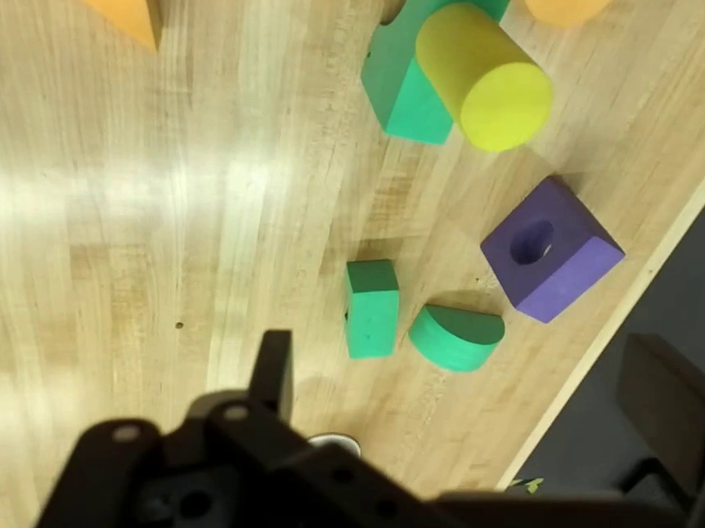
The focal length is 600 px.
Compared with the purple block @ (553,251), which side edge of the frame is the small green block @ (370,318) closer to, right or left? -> Left
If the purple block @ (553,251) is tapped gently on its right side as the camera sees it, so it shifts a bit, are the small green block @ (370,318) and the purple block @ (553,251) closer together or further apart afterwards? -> Closer together
